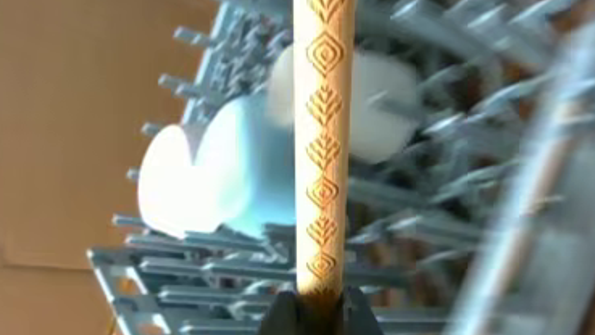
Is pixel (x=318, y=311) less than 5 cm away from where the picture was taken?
No.
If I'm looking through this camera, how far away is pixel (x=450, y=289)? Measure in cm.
31.5 cm from the camera.
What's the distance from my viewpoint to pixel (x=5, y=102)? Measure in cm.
I'd say 61.1 cm.
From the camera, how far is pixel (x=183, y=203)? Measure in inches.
Somewhere near 18.3 in.
